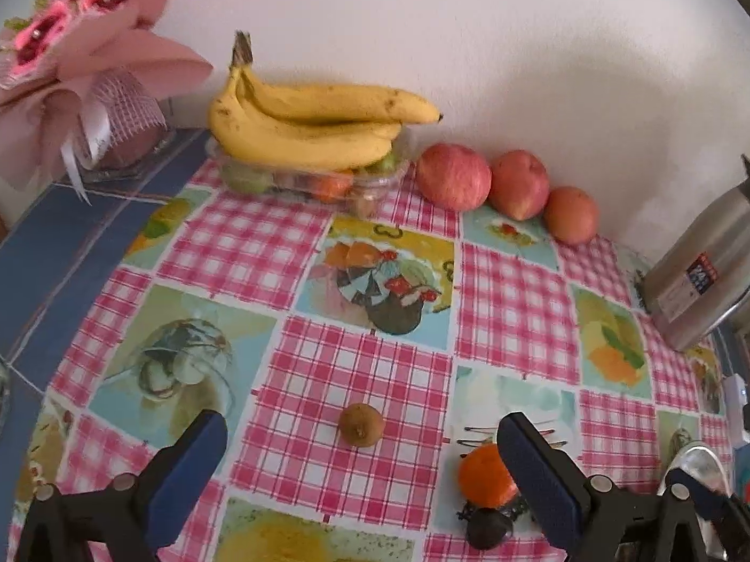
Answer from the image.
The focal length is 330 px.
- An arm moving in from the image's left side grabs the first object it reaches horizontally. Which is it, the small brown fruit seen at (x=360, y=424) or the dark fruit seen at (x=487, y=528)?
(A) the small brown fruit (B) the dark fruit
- A
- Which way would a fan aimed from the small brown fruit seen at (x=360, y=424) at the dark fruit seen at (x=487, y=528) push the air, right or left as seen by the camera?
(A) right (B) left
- A
